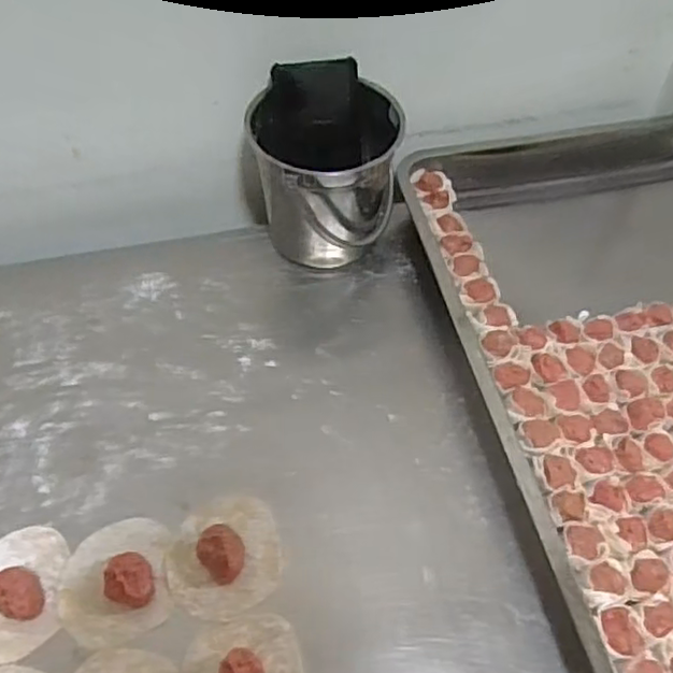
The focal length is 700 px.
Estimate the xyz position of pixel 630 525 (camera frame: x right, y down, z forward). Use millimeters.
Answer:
(210, 134, 497)

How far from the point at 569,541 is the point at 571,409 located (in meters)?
0.110

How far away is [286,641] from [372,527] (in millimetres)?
101

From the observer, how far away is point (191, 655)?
0.470 metres

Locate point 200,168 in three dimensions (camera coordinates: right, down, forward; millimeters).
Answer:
(-212, -262, 1084)

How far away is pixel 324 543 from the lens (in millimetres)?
515

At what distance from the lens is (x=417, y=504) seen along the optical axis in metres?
0.533

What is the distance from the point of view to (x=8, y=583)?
1.565 feet

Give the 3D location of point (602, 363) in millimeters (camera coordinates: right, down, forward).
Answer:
(220, 23, 578)

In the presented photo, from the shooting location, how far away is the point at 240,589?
1.620 ft

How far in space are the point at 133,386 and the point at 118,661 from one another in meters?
0.216

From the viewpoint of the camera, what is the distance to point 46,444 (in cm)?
55.9

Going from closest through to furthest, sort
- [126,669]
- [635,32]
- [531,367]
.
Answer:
[126,669]
[531,367]
[635,32]

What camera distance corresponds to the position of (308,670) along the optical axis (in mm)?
465

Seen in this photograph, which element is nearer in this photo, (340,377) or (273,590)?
(273,590)

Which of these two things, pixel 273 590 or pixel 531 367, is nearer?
pixel 273 590

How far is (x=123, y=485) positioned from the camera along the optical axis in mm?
542

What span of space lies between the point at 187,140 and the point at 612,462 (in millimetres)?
821

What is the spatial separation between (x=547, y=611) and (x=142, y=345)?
15.37 inches

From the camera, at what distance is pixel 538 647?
479mm

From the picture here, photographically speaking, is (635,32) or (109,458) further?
(635,32)

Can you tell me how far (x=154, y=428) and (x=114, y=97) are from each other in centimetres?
68.6

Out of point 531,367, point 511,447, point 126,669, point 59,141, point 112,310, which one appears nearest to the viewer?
point 126,669
